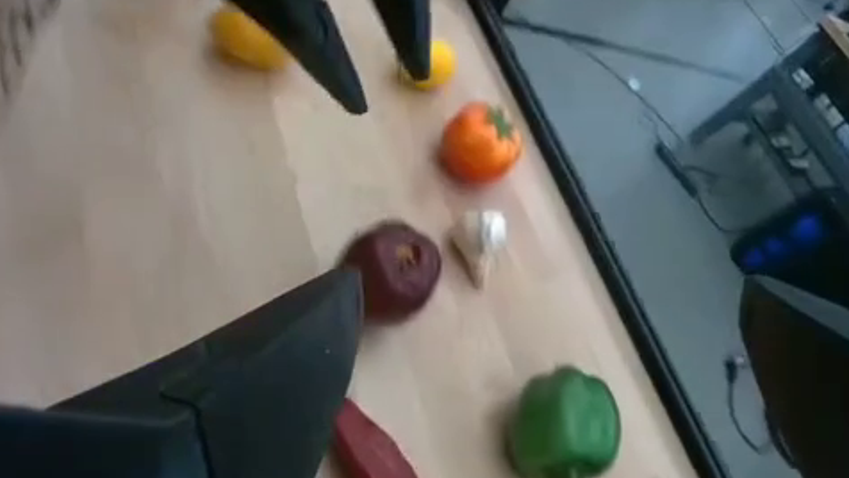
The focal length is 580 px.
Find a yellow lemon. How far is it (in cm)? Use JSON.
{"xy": [245, 41], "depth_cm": 47.7}
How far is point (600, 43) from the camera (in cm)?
303.6
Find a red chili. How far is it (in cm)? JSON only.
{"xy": [377, 466], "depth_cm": 35.0}
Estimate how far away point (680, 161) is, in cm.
276.9
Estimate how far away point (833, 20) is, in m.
2.461
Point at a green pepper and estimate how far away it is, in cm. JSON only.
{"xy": [562, 434], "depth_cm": 40.1}
